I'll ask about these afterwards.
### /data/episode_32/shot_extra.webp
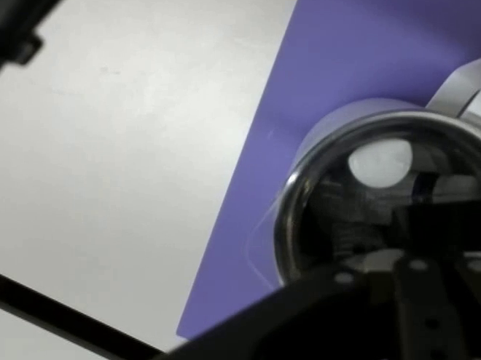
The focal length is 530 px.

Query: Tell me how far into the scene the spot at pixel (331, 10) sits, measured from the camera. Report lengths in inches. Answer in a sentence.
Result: Its depth is about 10in.
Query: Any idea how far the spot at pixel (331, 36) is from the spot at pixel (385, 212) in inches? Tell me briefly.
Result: Straight line: 4in.
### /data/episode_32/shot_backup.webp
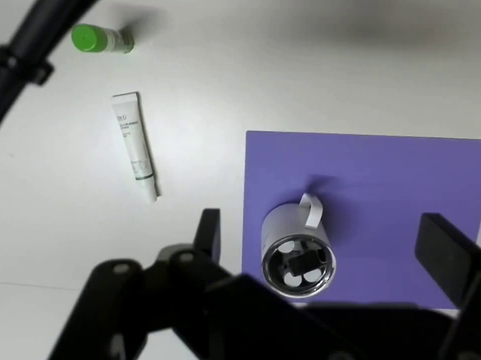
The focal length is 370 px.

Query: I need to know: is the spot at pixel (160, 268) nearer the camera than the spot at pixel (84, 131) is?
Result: yes
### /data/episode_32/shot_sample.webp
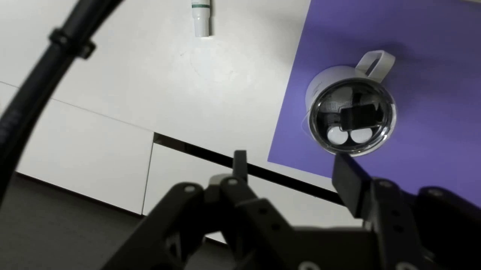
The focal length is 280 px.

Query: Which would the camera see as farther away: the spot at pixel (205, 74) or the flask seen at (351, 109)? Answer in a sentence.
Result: The spot at pixel (205, 74) sits farther back.
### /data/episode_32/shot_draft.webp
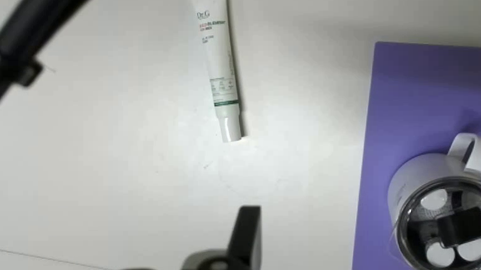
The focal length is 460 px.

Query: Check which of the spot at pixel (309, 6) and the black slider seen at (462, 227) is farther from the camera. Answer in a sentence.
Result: The spot at pixel (309, 6) is farther.
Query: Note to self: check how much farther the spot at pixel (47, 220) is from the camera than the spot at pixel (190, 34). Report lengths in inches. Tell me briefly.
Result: Roughly 3in.
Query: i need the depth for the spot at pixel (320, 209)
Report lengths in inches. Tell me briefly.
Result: Around 17in.
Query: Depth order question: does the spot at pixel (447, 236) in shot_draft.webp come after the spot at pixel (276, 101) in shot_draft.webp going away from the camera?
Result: no
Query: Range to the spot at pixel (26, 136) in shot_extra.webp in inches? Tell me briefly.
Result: 12in or so.
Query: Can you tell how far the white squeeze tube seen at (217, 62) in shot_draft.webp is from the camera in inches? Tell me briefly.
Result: Roughly 17in.
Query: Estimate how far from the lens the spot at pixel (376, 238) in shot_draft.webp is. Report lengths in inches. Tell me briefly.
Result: Maybe 17in.
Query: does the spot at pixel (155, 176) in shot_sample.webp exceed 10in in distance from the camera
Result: yes
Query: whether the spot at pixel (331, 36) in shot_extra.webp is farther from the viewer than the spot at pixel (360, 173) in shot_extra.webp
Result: yes
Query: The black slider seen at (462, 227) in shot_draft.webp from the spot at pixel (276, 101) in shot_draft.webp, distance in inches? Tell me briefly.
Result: Best guess: 8in.
